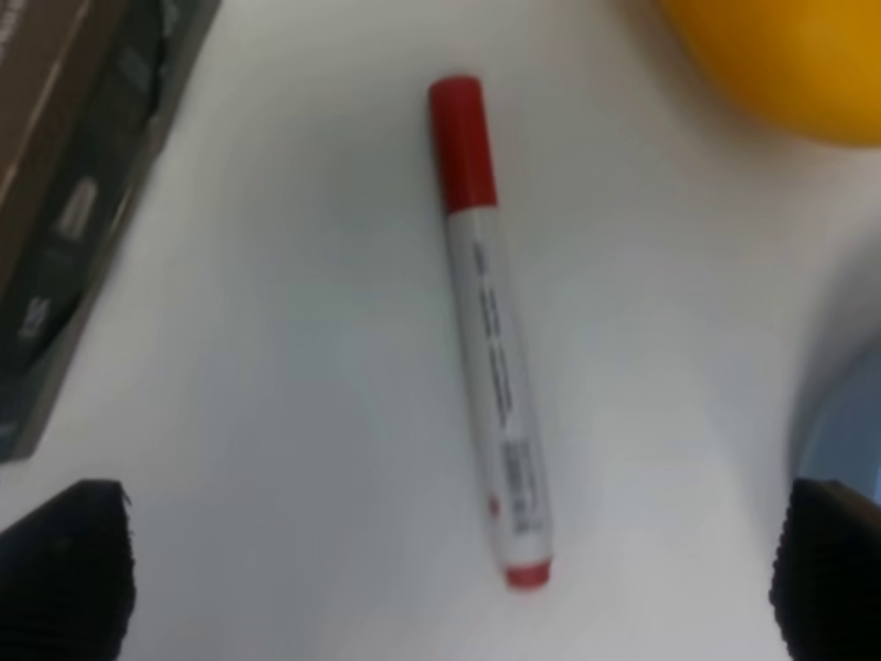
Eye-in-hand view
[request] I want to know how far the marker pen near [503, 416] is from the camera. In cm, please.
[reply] 23.6
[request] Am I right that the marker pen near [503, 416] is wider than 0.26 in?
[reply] yes
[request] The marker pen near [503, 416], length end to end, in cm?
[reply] 14.8
